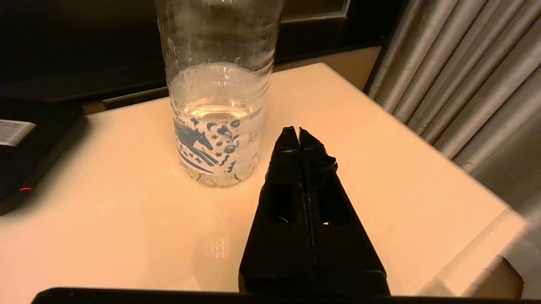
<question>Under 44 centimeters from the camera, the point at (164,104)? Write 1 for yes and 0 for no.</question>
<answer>1</answer>
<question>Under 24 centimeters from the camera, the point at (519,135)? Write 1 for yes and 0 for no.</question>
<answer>0</answer>
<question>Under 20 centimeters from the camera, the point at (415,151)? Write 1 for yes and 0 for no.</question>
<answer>0</answer>
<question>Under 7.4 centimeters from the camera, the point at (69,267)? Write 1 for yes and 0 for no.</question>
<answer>0</answer>
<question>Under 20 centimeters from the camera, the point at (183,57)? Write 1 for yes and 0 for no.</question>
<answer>1</answer>
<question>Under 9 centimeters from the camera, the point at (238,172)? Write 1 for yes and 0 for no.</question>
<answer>0</answer>
